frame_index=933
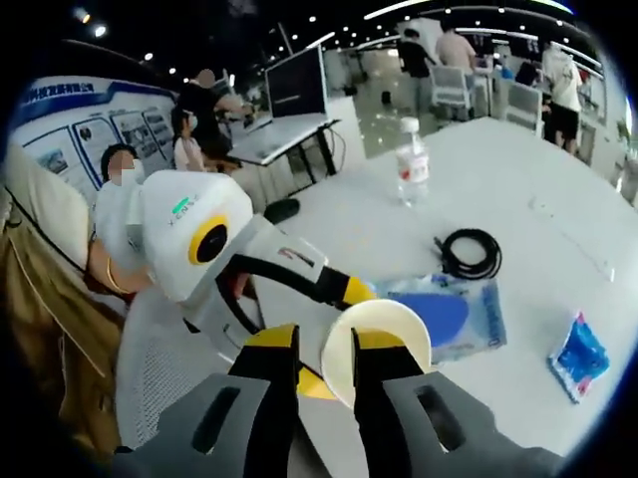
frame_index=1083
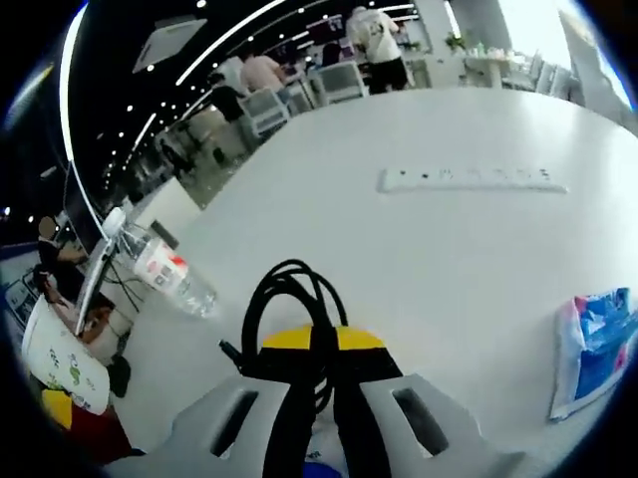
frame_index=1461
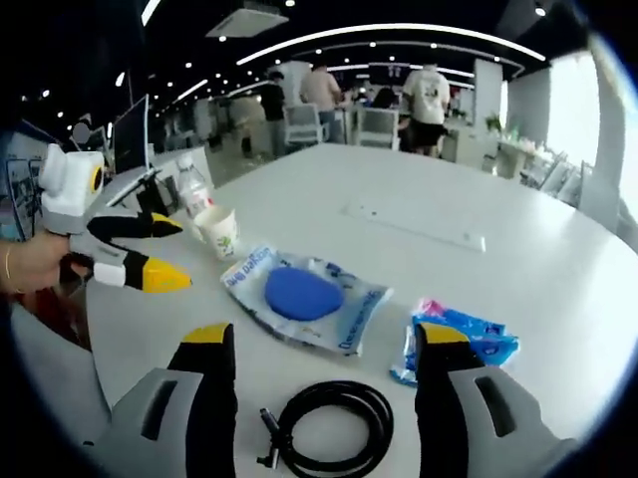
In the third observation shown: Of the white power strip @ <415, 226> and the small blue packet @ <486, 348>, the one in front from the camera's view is the small blue packet.
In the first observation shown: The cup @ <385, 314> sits 0.123 metres from the camera.
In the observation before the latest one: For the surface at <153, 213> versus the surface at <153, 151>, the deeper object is the surface at <153, 151>.
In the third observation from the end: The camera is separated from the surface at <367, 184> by 0.507 metres.
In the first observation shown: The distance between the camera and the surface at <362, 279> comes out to 0.321 metres.
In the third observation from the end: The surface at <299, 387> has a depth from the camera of 0.112 metres.
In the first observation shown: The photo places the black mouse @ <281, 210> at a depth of 0.496 metres.
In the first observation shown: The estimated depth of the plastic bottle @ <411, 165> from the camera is 0.335 metres.
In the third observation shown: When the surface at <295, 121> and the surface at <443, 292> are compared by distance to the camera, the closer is the surface at <443, 292>.
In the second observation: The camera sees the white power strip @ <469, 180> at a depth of 0.218 metres.
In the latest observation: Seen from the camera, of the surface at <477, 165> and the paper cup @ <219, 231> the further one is the surface at <477, 165>.
